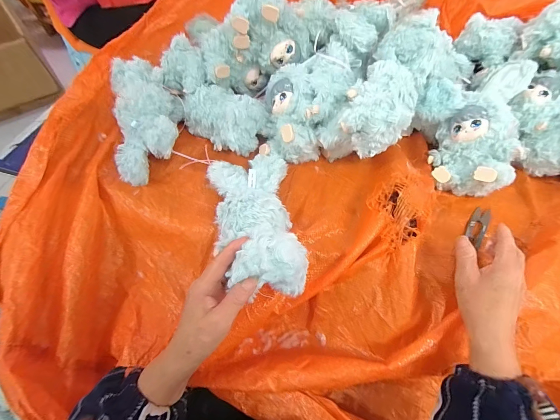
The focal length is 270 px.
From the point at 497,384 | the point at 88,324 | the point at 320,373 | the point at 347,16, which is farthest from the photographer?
the point at 347,16

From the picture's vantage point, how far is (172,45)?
0.458 metres

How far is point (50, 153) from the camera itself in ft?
1.372

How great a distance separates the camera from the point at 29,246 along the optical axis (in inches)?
14.04

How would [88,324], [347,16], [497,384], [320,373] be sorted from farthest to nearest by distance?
[347,16] → [88,324] → [320,373] → [497,384]

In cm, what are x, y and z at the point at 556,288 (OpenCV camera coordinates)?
(33.1, 9.4, 32.6)

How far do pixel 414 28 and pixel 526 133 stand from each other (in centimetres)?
24.1

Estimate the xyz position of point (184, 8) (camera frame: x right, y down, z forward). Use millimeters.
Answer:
(-180, -380, 516)

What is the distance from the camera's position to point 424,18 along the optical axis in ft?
1.268

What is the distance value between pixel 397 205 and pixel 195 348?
0.962 ft

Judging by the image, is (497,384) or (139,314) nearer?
(497,384)

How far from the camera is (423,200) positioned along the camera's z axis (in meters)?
0.360

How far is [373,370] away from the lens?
0.315 meters

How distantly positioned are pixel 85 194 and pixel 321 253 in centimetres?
35.5

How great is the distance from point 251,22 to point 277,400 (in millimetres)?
549

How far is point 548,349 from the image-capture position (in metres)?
0.328

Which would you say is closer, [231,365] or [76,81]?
[231,365]

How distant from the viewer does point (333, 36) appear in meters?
0.447

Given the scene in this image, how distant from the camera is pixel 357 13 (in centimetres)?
42.6

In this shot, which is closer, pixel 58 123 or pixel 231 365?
pixel 231 365

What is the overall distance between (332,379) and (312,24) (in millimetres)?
522

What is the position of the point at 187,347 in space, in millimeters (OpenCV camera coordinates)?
(-91, 135, 268)

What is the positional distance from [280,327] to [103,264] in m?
0.286
